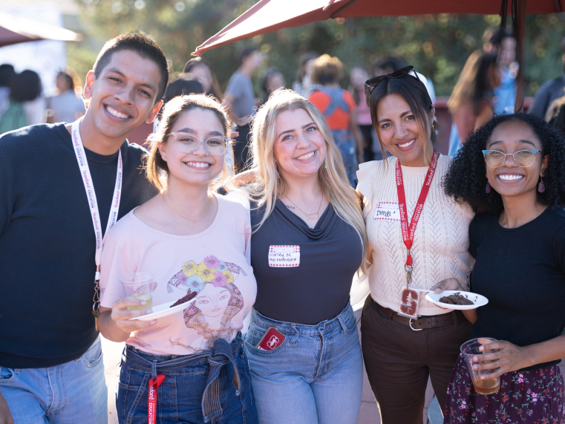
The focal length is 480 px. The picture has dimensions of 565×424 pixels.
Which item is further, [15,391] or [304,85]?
[304,85]

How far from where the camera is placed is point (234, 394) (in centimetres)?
225

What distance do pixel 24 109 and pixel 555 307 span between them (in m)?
8.20

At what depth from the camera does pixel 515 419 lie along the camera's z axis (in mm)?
2156

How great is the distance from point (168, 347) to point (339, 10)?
7.13 ft

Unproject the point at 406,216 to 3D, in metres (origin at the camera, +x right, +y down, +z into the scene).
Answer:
(0.69, 0.02, 2.65)

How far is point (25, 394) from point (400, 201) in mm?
2090

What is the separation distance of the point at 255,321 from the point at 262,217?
570 millimetres

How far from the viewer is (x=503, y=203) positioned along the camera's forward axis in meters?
2.50

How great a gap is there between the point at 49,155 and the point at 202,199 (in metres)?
0.72

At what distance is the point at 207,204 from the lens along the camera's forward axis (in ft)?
8.00

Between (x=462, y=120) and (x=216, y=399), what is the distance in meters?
3.81

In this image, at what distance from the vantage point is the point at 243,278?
2310 millimetres

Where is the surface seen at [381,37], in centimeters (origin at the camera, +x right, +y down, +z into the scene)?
(343, -601, 1639)

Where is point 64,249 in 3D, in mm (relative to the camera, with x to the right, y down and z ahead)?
(-972, 166, 2132)

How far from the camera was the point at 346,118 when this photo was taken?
6698 mm

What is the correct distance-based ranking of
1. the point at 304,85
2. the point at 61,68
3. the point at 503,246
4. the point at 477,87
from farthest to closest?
1. the point at 61,68
2. the point at 304,85
3. the point at 477,87
4. the point at 503,246

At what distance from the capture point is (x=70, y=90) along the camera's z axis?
9.34 m

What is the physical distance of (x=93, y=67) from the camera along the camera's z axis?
2.47 metres

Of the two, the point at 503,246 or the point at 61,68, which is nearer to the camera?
the point at 503,246

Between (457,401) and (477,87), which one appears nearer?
(457,401)

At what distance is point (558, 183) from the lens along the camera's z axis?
224 centimetres

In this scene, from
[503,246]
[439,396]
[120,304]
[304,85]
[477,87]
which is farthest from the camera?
[304,85]
